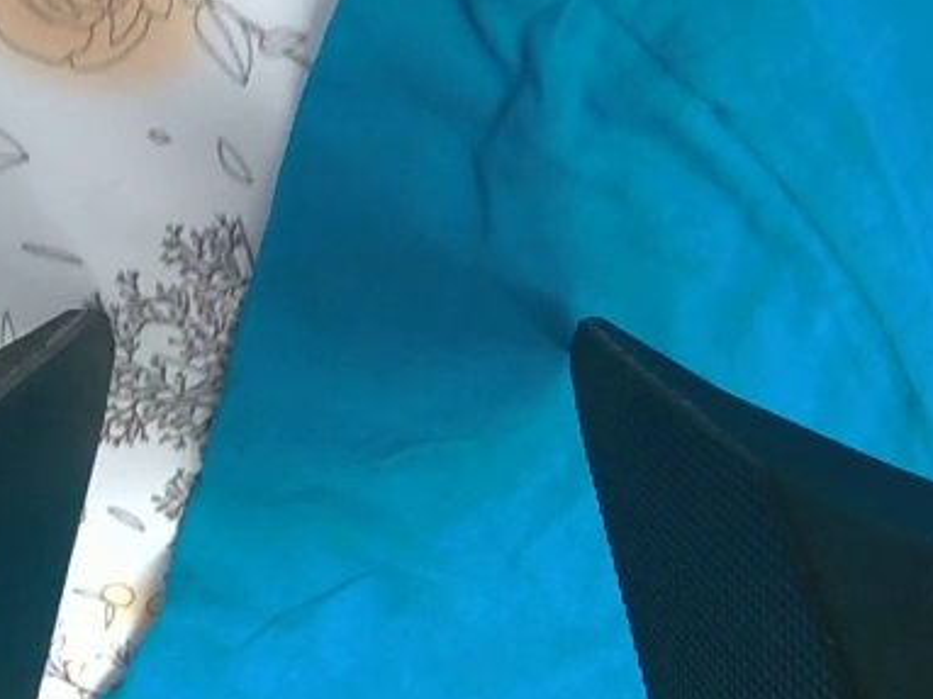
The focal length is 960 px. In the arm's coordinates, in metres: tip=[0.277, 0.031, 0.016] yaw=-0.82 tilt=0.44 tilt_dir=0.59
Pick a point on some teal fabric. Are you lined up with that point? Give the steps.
Teal fabric: at (732, 49)
Where the gripper would land: (331, 330)
Error right in the image ≈ 0.055 m
Error up in the image ≈ 0.046 m
Image right, in the arm's axes = (cos(yaw), sin(yaw)) = (cos(-0.82), sin(-0.82)) = (0.682, -0.731)
Image up, in the arm's axes = (-sin(yaw), cos(yaw)) = (0.731, 0.682)
Move = error right × image right + error up × image up = 0.055 × (0.682, -0.731) + 0.046 × (0.731, 0.682) = (0.071, -0.009) m
Goal = tip + move = (0.277, 0.031) + (0.071, -0.009) = (0.348, 0.022) m
Length of the move = √(0.071² + (-0.009)²) = 0.072 m
Lined up (within 0.02 m)? 0.072 ≥ 0.02, so no
